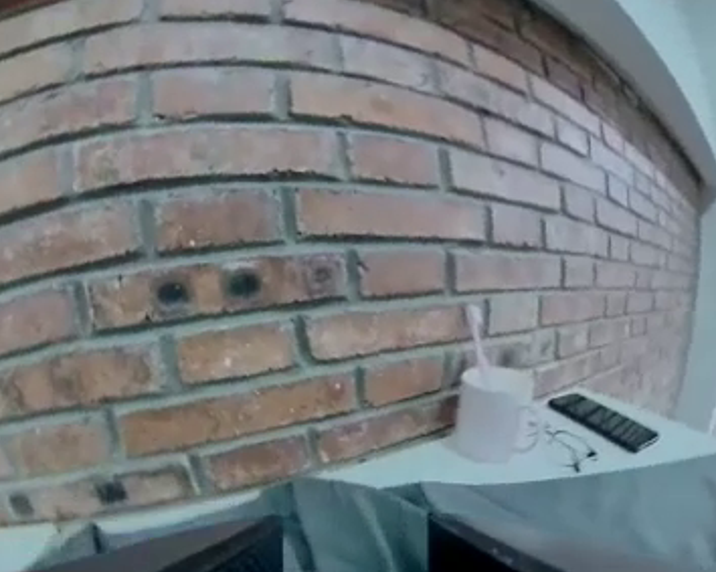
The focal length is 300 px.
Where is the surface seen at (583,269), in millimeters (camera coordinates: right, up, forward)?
(392, 48, 480)

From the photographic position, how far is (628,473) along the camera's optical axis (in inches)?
8.94

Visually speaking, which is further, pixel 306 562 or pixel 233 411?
pixel 233 411

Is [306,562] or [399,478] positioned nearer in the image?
[306,562]

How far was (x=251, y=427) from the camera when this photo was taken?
257mm

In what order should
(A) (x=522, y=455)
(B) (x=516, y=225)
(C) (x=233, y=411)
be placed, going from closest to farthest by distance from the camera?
(C) (x=233, y=411) → (A) (x=522, y=455) → (B) (x=516, y=225)

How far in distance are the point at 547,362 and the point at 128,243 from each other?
0.57 m

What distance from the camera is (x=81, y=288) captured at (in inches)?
7.93

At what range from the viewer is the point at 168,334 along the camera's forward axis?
0.757 feet

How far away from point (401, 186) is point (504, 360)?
26.9 cm

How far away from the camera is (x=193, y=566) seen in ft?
0.14

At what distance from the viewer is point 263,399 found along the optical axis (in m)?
0.26

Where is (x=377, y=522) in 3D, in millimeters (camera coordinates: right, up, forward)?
(15, -169, 176)

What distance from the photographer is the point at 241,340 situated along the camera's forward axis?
0.26 m

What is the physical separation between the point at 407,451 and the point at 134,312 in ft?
1.06

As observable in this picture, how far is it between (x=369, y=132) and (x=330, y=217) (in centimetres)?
9.9

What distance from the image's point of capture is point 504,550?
1.92 inches
